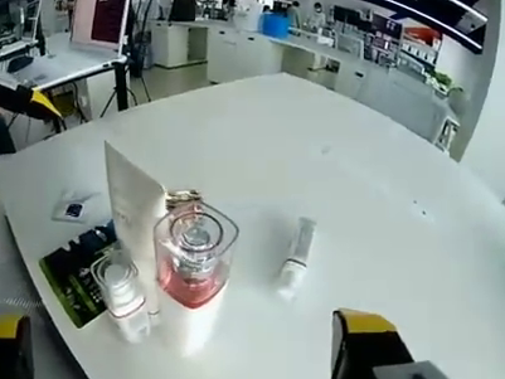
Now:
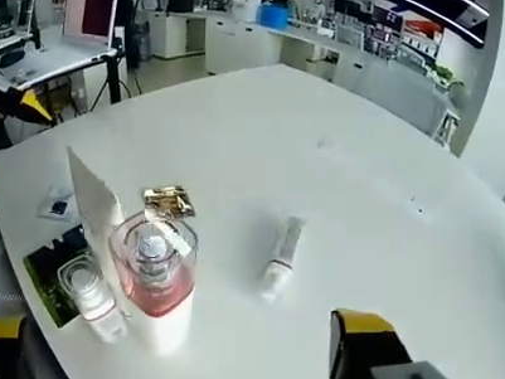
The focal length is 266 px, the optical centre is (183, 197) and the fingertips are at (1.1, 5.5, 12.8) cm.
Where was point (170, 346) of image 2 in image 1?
[197, 343]
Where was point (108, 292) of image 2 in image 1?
[139, 289]
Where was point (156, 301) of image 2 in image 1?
[193, 293]
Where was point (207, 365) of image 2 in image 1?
[227, 365]
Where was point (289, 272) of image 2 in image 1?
[305, 270]
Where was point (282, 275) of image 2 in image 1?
[298, 273]
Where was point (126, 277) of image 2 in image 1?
[164, 270]
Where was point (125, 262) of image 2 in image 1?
[166, 253]
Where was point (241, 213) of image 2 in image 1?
[254, 214]
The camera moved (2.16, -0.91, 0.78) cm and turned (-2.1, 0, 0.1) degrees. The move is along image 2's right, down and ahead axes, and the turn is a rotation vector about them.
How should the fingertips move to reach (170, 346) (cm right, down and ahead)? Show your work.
In image 1: (197, 343)
Lens distortion: too large to triangulate
Depth ≈ 21.4 cm
Right of the camera ≈ -1.2 cm
Down from the camera ≈ 13.6 cm
Offset = (right, down, depth) - fingertips = (-1.2, 13.6, 21.4) - (1.1, 5.5, 12.8) = (-2.3, 8.1, 8.6) cm
Between the fingers? no
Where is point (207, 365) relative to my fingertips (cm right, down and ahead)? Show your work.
In image 1: (227, 365)
Lens distortion: too large to triangulate
Depth ≈ 21.7 cm
Right of the camera ≈ 2.3 cm
Down from the camera ≈ 16.1 cm
Offset = (right, down, depth) - fingertips = (2.3, 16.1, 21.7) - (1.1, 5.5, 12.8) = (1.2, 10.6, 8.9) cm
Between the fingers? no
